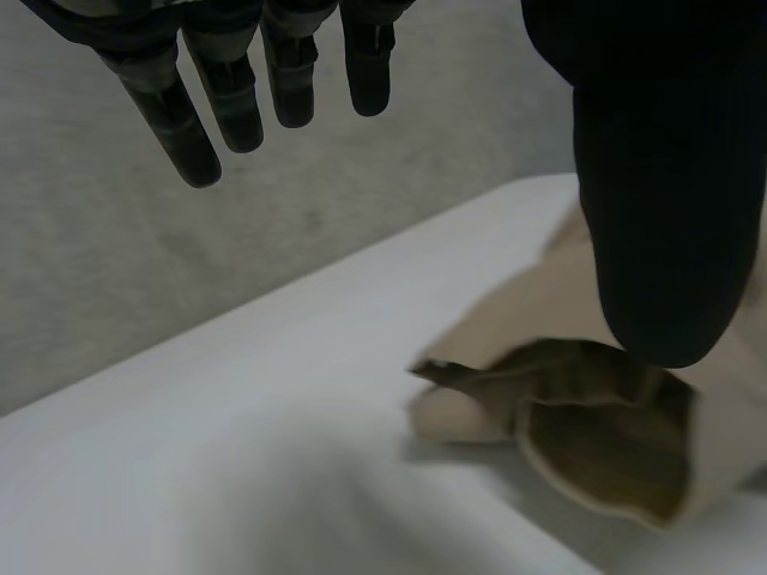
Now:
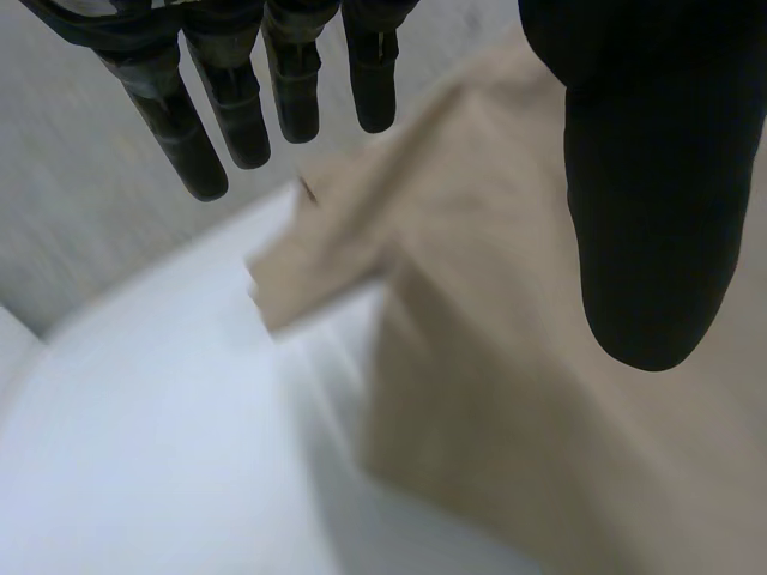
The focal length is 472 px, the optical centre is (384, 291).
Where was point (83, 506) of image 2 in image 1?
out of view
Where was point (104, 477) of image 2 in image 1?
out of view
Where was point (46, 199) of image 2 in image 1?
out of view
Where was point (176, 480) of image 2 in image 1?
out of view
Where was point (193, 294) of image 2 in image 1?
out of view
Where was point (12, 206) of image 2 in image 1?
out of view
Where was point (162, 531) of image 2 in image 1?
out of view
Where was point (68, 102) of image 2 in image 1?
out of view
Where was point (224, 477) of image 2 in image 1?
out of view
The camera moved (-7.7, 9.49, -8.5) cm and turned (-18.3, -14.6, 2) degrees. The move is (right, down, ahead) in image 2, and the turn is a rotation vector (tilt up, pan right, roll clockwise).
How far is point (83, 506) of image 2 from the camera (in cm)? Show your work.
In image 1: out of view, so can't triangulate
Depth ≈ 34.6 cm
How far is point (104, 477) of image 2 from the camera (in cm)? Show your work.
In image 1: out of view, so can't triangulate
Depth ≈ 36.1 cm
